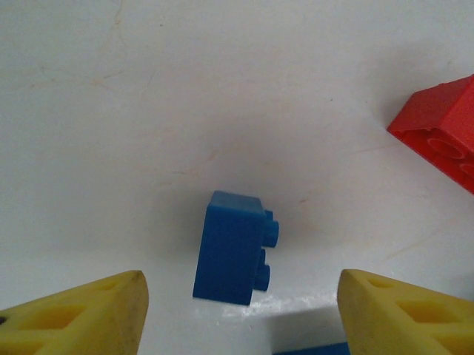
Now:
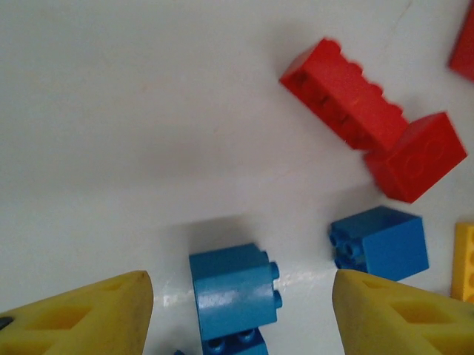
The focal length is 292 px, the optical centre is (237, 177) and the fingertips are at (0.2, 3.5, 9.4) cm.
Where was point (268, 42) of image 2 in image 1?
[372, 78]
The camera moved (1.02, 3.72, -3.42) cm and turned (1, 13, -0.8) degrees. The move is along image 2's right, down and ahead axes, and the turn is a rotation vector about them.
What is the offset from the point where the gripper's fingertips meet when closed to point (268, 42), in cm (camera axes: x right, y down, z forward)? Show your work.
In image 1: (372, 78)
Lens distortion: small
With the camera's turn undone = (372, 78) rotated by (-1, -13, 0.8) degrees = (299, 92)
Parallax in y = 92 - 42 = 50 px
Pixels from centre = 92 - 177 = -85 px
Depth = (focal length * move down - pixels from centre * move ahead) / parallax = (292 * 3.72 - (-85) * (-3.42)) / 50 = (1086.24 - 290.7) / 50 = 795.54 / 50 = 15.9 cm
Right of the camera = (x - centre x) * depth / focal length = (268 - 237) * 15.9 / 292 = 1.7 cm
Down from the camera = (y - centre y) * depth / focal length = (42 - 177) * 15.9 / 292 = -7.4 cm
From the fingertips = (right, down, depth) - fingertips = (1.7, -7.4, 15.9) - (0.2, 3.5, 9.4) = (1.5, -10.9, 6.5) cm
Would closing now pinch that exact spot? no
